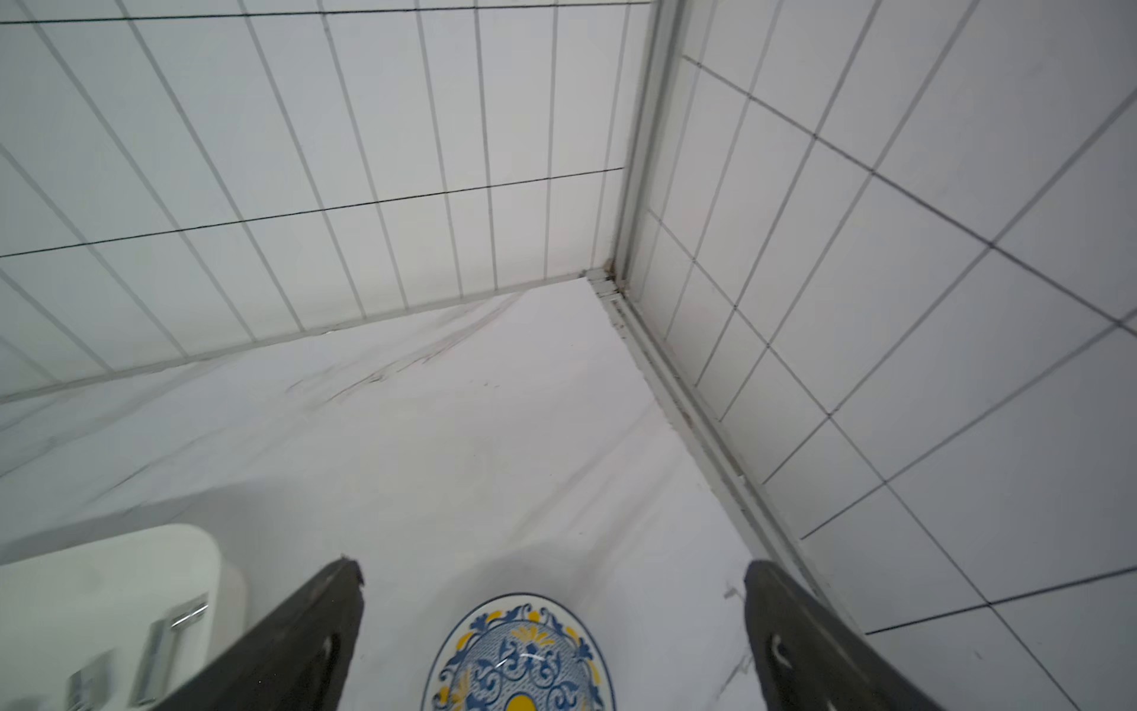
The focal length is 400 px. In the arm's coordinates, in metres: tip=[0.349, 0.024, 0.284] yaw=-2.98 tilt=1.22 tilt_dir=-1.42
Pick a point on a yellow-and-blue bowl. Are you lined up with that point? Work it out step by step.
Yellow-and-blue bowl: pixel (524, 652)
Spot straight below the gripper: (542, 694)
Offset right in the picture ≈ -0.014 m
Offset up in the picture ≈ 0.021 m
Picture right, in the arm's axes = (cos(yaw), sin(yaw)) = (cos(-2.98), sin(-2.98)) = (-0.987, -0.161)
Picture up, in the arm's axes = (-sin(yaw), cos(yaw)) = (0.161, -0.987)
Move = offset right × picture right + offset up × picture up = -0.014 × (-0.987, -0.161) + 0.021 × (0.161, -0.987) = (0.017, -0.018) m
New position = tip + move = (0.349, 0.024) + (0.017, -0.018) = (0.366, 0.006) m
Distance to move = √(0.017² + (-0.018)²) = 0.025 m
Lined up (within 0.02 m)? 0.025 ≥ 0.02, so no
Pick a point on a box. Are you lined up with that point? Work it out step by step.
Box: pixel (123, 567)
Spot straight below the gripper: (542, 694)
Offset right in the picture ≈ -0.332 m
Offset up in the picture ≈ 0.067 m
Picture right, in the arm's axes = (cos(yaw), sin(yaw)) = (cos(-2.98), sin(-2.98)) = (-0.987, -0.161)
Picture up, in the arm's axes = (-sin(yaw), cos(yaw)) = (0.161, -0.987)
Move = offset right × picture right + offset up × picture up = -0.332 × (-0.987, -0.161) + 0.067 × (0.161, -0.987) = (0.338, -0.013) m
New position = tip + move = (0.349, 0.024) + (0.338, -0.013) = (0.687, 0.011) m
Distance to move = √(0.338² + (-0.013)²) = 0.338 m
Lined up (within 0.02 m)? 0.338 ≥ 0.02, so no
